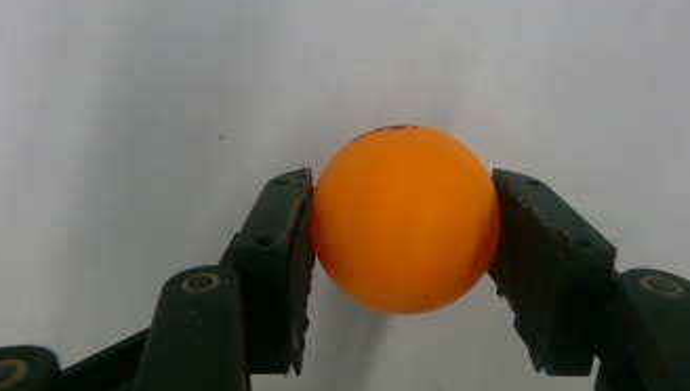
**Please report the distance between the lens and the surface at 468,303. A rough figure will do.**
15 cm.

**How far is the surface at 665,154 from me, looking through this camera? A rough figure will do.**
14 cm.

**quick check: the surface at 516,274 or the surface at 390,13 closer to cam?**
The surface at 516,274.

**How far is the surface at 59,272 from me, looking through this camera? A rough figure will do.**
16 cm.

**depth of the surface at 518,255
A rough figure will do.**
8 cm.

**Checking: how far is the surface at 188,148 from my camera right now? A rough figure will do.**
15 cm.

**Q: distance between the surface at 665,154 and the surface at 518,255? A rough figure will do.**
9 cm.

